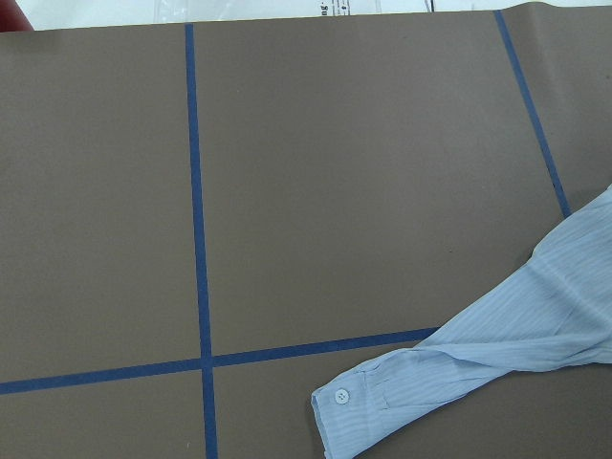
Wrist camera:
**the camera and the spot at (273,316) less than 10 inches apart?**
No

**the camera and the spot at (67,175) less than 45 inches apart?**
Yes

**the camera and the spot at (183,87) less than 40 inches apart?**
Yes

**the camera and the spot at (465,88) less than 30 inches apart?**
Yes

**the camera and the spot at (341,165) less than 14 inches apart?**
No

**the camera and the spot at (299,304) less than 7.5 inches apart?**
No

